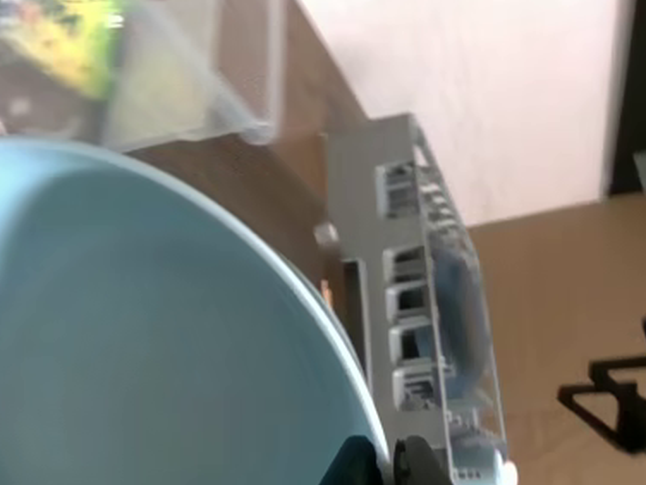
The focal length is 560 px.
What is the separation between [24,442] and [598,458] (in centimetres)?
104.6

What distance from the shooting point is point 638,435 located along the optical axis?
45.2 centimetres

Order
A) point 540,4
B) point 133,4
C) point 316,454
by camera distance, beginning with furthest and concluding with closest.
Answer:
point 540,4
point 133,4
point 316,454

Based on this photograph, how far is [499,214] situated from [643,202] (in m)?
0.29

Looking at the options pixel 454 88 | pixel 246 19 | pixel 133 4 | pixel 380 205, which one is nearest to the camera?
pixel 246 19

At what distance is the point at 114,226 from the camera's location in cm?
12.5

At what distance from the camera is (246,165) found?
0.43 metres

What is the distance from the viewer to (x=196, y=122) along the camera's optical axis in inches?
9.03

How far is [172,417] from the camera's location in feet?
0.44

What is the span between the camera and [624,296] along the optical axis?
3.360 feet

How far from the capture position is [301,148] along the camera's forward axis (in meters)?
0.55

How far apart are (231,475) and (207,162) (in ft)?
0.91

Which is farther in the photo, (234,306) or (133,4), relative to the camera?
(133,4)

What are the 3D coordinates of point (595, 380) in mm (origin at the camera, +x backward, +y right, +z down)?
(-423, 219, 111)

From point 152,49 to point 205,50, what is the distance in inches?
1.24

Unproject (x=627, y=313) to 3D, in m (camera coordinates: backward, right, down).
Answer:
(-1.011, 0.588, 0.137)

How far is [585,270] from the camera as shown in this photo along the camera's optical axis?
107.5cm

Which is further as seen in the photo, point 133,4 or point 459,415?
point 459,415

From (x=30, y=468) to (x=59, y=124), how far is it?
0.556ft

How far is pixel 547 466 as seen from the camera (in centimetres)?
97.6

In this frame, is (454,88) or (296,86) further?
(454,88)

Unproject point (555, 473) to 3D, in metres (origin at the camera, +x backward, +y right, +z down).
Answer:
(-0.967, 0.429, 0.426)

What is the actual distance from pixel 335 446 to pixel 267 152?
1.220 feet
